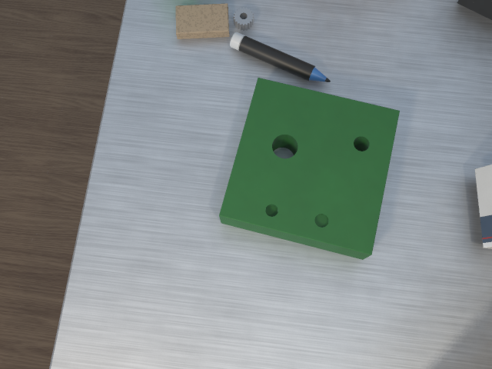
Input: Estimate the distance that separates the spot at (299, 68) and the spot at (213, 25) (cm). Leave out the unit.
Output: 9.4
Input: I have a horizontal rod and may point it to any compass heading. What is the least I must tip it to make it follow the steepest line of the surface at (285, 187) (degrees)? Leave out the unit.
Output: 0
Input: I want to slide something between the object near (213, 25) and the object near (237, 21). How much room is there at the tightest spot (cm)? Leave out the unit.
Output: 0.5
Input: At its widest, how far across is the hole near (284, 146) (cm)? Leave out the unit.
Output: 2.2
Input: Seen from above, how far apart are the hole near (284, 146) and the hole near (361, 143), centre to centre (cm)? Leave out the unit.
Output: 6.5
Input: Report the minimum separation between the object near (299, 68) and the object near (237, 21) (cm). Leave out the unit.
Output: 0.8
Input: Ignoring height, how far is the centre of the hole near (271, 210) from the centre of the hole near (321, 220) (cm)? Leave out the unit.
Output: 4.1
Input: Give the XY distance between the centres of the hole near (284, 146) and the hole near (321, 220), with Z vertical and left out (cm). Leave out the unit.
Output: 7.0
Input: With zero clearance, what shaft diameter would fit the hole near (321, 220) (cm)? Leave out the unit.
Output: 1.1
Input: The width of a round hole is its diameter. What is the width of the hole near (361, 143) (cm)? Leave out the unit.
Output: 1.3
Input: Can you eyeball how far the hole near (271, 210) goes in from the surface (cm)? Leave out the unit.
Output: 0.6
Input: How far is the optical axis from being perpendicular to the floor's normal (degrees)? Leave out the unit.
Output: 75
